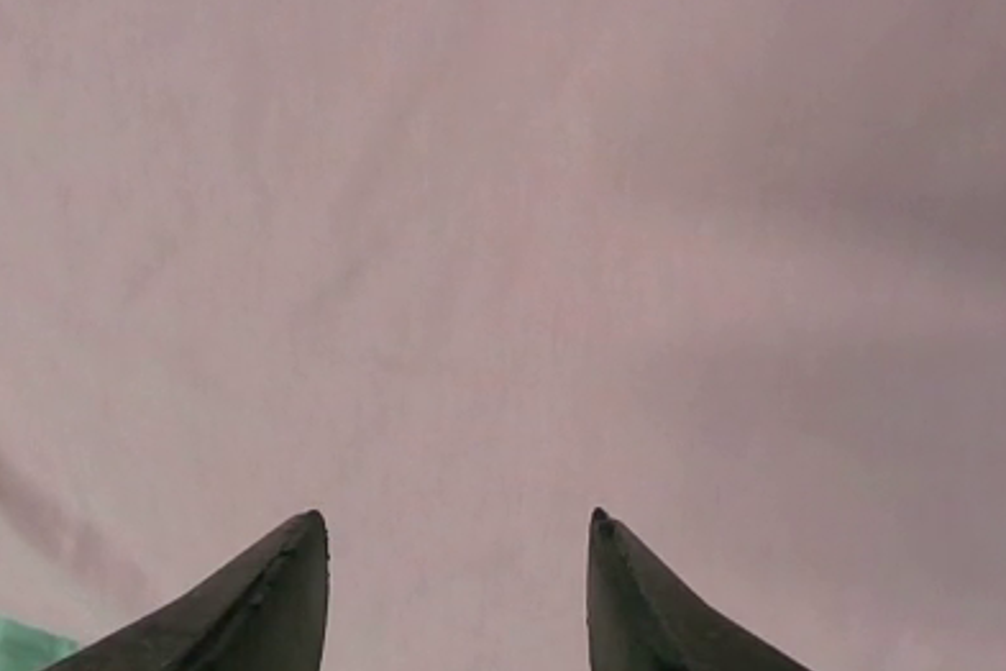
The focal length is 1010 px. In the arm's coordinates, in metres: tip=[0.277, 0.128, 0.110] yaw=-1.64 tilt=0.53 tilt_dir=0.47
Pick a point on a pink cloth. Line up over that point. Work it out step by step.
Pink cloth: pixel (784, 188)
Spot straight below the gripper: (592, 323)
Error right in the picture ≈ 0.041 m
Error up in the picture ≈ 0.034 m
Picture right, in the arm's axes = (cos(yaw), sin(yaw)) = (cos(-1.64), sin(-1.64)) = (-0.069, -0.998)
Picture up, in the arm's axes = (-sin(yaw), cos(yaw)) = (0.998, -0.069)
Move = error right · picture right + error up · picture up = 0.041 · (-0.069, -0.998) + 0.034 · (0.998, -0.069) = (0.031, -0.043) m
New position = tip + move = (0.277, 0.128) + (0.031, -0.043) = (0.308, 0.085) m
Length of the move = √(0.031² + (-0.043)²) = 0.053 m
Lined up before the move (within 0.02 m)? 0.053 ≥ 0.02, so no
